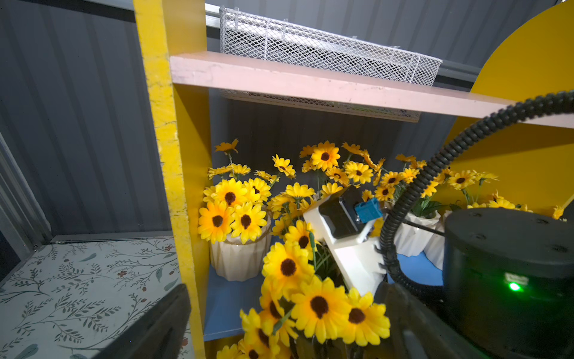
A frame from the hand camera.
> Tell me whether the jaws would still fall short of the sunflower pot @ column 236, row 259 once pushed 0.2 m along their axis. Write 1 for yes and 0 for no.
0
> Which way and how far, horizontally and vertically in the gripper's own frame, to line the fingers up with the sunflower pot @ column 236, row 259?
The alignment correction needed for the sunflower pot @ column 236, row 259 in the gripper's own frame is 6.7 cm left and 12.1 cm down.
